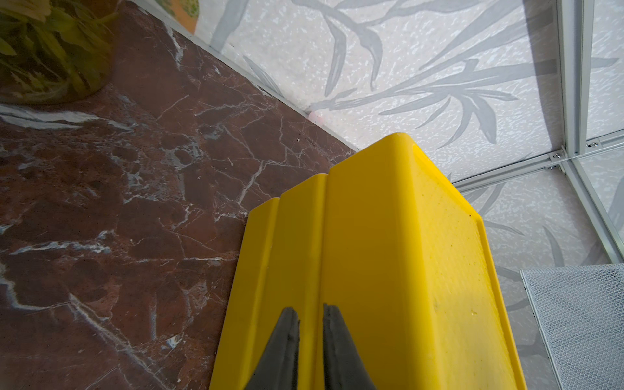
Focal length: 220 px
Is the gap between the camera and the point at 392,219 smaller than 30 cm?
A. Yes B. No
A.
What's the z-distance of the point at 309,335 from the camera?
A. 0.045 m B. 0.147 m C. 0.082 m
B.
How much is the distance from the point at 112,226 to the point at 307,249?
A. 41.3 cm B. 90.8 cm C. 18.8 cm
C.
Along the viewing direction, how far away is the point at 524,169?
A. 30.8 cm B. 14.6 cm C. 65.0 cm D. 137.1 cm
C.
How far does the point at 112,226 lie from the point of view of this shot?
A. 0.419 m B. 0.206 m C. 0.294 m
B.
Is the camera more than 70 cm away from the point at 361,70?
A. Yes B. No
B.
